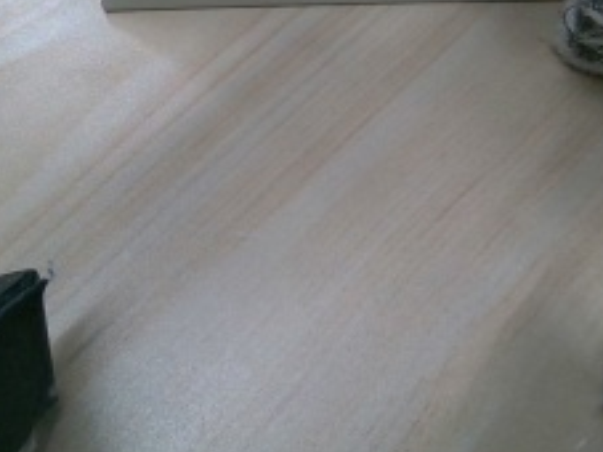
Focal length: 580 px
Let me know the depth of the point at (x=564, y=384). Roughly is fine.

Approx. 0.10 meters.

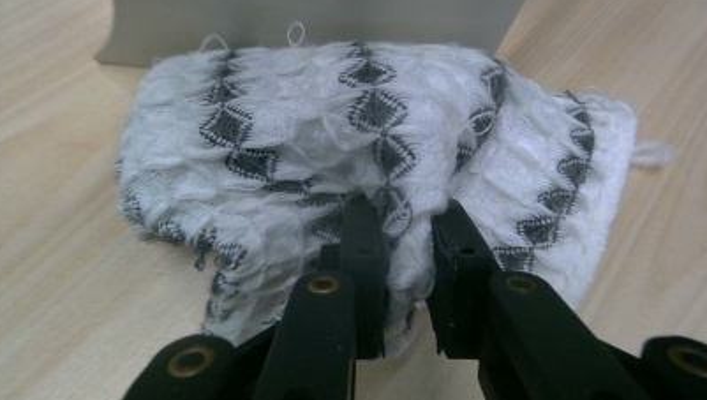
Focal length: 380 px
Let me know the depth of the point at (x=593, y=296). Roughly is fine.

Approx. 0.12 meters.

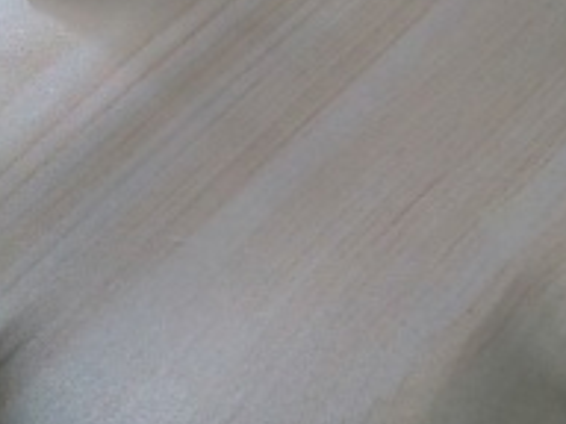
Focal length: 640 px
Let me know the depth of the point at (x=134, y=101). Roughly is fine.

Approx. 0.13 meters.

